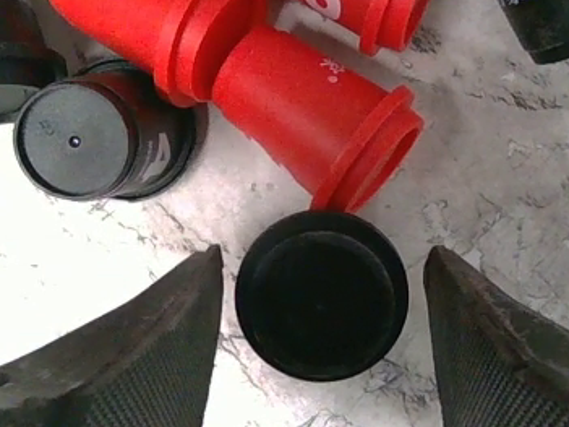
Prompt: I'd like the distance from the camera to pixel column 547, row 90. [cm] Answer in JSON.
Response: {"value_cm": 16.1}

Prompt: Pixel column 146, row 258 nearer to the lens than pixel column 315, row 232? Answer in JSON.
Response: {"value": false}

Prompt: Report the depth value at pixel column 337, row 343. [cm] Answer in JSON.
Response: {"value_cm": 13.4}

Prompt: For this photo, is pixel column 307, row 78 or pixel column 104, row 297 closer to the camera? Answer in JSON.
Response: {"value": "pixel column 307, row 78"}

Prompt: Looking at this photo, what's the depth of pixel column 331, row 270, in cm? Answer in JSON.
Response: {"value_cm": 13.0}

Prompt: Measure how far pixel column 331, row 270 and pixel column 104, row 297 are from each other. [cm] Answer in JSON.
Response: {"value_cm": 7.7}

